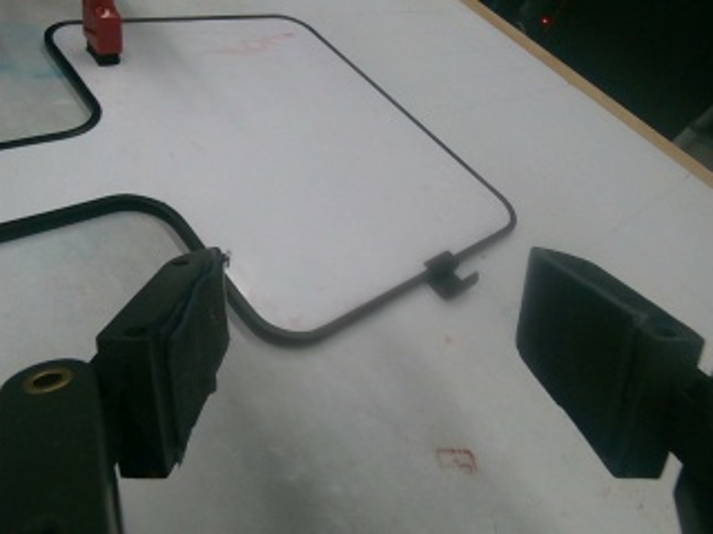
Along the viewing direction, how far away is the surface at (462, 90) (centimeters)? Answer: 33.8 cm.
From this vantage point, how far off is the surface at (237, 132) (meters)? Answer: I'd say 0.218 m.
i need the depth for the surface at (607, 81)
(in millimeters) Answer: Maybe 1659 mm.
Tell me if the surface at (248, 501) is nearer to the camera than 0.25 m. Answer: Yep
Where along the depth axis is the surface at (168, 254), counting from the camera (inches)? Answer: It's roughly 6.6 in from the lens.
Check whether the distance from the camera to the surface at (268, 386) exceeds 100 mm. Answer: Yep
